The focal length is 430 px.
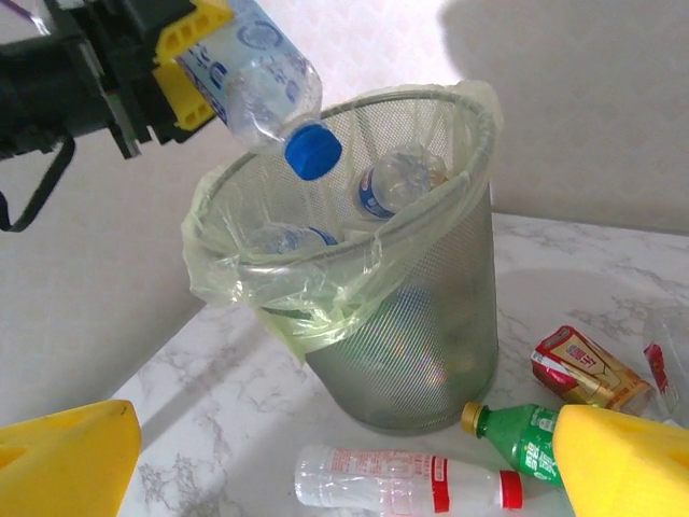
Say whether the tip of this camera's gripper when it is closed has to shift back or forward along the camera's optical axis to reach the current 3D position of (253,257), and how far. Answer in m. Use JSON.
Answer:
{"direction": "forward", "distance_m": 0.182}

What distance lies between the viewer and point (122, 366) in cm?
73.7

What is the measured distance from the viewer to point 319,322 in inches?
12.27

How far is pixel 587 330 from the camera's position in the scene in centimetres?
48.1

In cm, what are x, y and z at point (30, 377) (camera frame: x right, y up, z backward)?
(-47.0, -17.3, -62.9)

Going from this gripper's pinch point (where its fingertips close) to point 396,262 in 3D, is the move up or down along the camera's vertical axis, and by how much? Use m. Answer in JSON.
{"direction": "up", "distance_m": 0.036}

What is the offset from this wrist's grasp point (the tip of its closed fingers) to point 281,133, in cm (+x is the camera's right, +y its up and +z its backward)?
(-3.8, 11.3, -16.0)

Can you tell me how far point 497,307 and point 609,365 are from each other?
173 millimetres

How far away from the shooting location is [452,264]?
321 mm

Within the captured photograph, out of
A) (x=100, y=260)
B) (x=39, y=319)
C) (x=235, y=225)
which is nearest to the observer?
(x=235, y=225)

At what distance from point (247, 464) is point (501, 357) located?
0.323 meters

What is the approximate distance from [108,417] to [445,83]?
0.631m

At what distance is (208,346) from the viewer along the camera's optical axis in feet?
2.209

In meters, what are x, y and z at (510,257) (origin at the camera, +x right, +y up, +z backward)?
(0.238, 0.006, -0.604)

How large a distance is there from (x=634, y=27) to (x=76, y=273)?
79.4cm

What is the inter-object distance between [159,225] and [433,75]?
51.4cm

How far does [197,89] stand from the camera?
0.872 ft

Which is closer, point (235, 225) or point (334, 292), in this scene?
point (334, 292)

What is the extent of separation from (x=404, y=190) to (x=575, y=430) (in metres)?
0.328

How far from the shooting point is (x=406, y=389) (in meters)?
0.395

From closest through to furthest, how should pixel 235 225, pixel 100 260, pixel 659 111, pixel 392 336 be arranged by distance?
pixel 392 336 → pixel 235 225 → pixel 659 111 → pixel 100 260

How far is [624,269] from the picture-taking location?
525 mm

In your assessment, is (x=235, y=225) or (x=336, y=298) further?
(x=235, y=225)

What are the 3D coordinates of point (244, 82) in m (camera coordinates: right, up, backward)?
(-0.058, 0.104, -0.244)

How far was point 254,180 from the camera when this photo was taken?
1.479 ft

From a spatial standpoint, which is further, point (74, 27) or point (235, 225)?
point (235, 225)

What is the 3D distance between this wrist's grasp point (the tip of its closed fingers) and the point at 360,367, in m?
0.283
